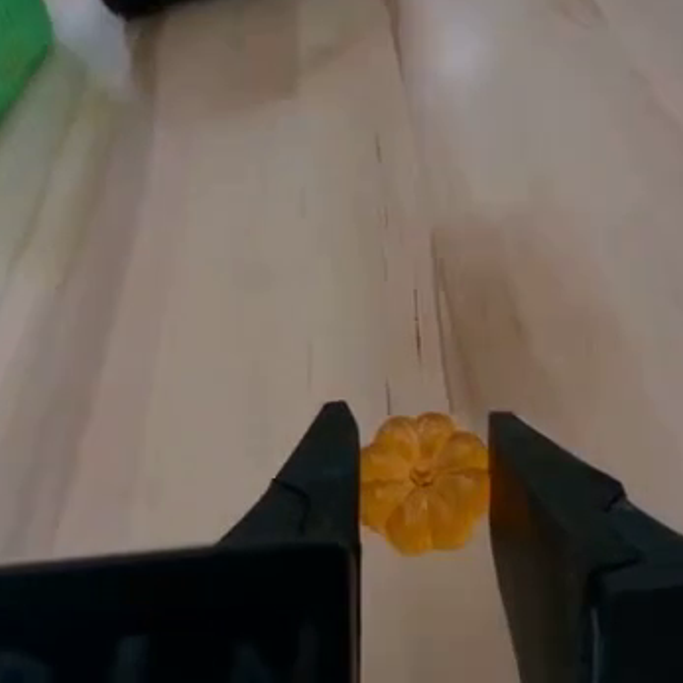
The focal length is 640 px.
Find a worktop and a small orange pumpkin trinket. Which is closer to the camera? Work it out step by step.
Worktop: pixel (660, 231), depth ≈ 19.2 cm
Small orange pumpkin trinket: pixel (426, 481), depth ≈ 10.0 cm
Compare the depths: 10.0 < 19.2
Answer: small orange pumpkin trinket
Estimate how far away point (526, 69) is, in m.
0.26
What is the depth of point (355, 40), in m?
0.30
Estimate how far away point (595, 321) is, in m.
0.18
